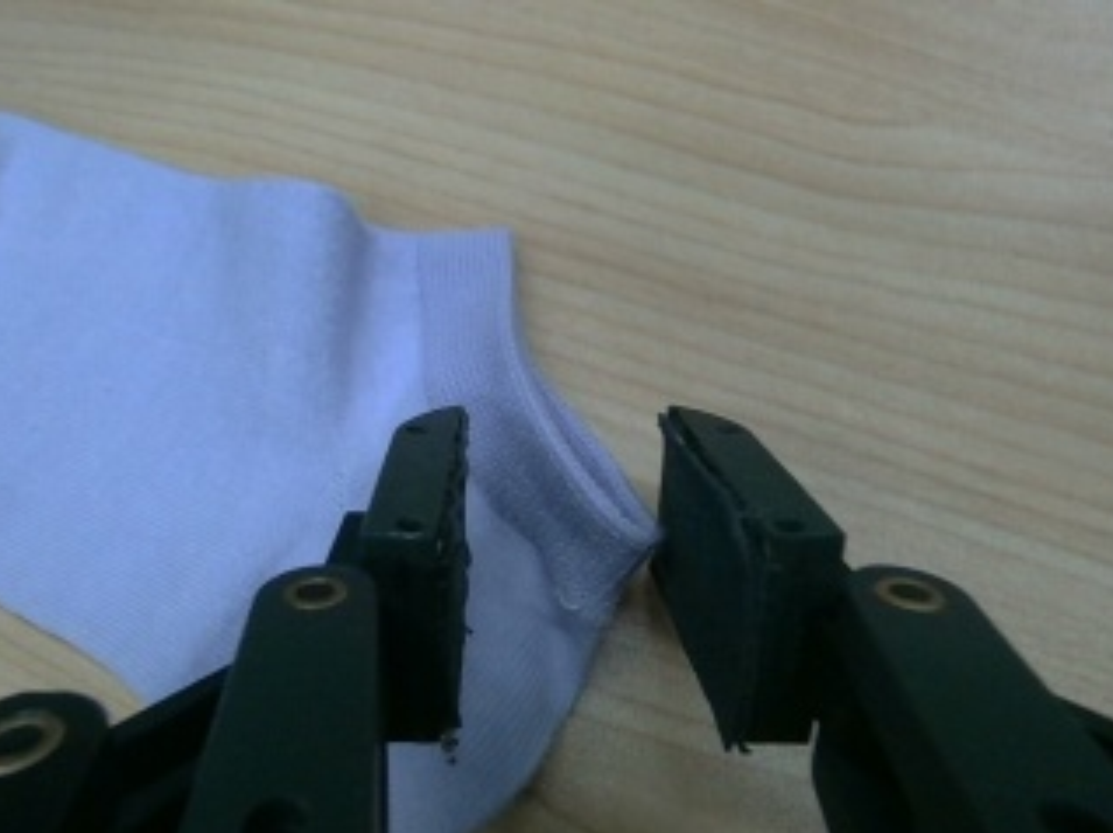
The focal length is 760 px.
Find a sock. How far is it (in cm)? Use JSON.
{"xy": [106, 351], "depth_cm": 13.1}
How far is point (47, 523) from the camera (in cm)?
11.9
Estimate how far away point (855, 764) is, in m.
0.064
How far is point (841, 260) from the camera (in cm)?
13.2
